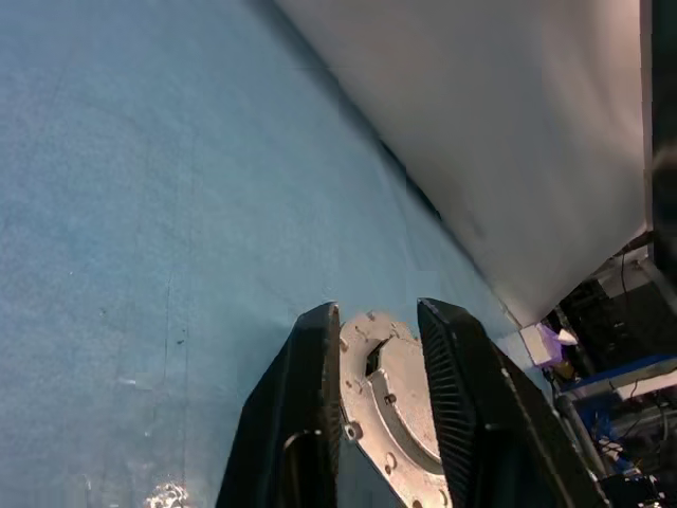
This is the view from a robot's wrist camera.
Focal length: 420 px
From the surface at (360, 395) to the surface at (152, 308) it is 8 centimeters.
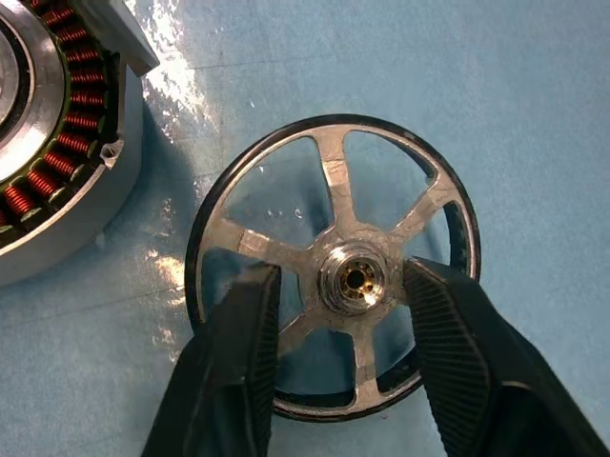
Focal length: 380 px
From the surface at (148, 310) to the surface at (50, 408) it is 4 centimeters.
